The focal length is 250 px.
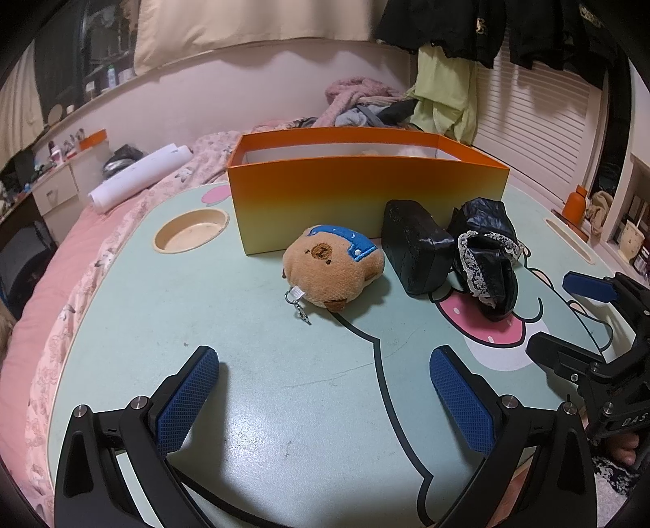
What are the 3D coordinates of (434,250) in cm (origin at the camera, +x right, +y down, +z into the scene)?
(5.8, -1.4, 12.4)

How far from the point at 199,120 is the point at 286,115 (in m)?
0.480

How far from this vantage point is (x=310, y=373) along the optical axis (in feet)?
0.362

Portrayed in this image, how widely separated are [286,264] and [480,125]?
1.144 meters

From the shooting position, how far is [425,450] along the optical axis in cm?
7.9

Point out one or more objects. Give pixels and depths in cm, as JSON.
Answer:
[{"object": "paper roll", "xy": [138, 179], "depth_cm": 77.9}, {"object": "orange open box", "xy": [366, 191], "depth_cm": 16.1}, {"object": "dark pouch", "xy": [419, 252], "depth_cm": 12.7}, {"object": "green cartoon lap table", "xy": [252, 366], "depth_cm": 11.2}, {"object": "blue cap", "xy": [363, 247], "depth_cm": 13.4}]

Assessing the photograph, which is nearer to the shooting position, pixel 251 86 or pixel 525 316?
pixel 525 316

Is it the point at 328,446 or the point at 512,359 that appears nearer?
the point at 328,446

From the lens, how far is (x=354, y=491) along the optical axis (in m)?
0.069

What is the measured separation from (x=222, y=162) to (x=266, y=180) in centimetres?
75.1

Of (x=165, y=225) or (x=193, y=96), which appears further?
(x=193, y=96)

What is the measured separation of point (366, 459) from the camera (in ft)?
0.259

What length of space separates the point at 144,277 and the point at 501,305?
0.245 metres

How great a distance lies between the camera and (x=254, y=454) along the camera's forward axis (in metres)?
0.080

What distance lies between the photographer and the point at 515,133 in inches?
24.65

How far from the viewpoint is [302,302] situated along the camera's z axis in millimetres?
143

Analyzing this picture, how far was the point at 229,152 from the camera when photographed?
793mm

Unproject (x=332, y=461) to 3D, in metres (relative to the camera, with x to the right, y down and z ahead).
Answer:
(0.003, 0.073, 0.079)
